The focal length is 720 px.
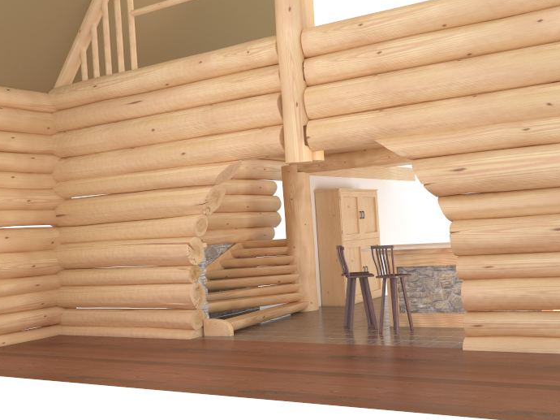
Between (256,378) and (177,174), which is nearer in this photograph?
(256,378)

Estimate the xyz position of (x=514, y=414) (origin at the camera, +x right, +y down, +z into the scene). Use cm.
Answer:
(195, 170, 592)

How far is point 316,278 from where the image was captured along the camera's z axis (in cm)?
1484

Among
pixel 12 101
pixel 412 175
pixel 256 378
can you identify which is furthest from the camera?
pixel 412 175

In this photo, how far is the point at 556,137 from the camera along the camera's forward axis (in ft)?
27.8

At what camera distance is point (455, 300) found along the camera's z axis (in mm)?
10852

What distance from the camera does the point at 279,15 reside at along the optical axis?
10368mm

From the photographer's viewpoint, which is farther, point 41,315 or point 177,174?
point 41,315

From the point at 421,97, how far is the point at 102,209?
6.02 metres

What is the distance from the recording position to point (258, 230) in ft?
50.2

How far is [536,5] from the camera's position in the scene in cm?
865

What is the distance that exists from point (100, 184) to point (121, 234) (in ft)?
3.19

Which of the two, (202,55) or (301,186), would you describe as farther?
(301,186)

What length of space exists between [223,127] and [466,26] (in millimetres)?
3938

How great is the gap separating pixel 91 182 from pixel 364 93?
5444 millimetres

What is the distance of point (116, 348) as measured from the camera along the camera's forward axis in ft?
36.2

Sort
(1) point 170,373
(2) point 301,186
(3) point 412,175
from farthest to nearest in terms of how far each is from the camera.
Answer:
(3) point 412,175, (2) point 301,186, (1) point 170,373

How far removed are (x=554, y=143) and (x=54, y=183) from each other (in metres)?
8.75

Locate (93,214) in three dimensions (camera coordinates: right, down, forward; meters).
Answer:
(-3.27, 0.07, 12.69)

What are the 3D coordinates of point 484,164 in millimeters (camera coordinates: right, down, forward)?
(2508, -557, 8829)

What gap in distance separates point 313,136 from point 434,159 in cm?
181

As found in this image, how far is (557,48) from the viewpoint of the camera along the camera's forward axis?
8.43 metres

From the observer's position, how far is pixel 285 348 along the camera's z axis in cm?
999
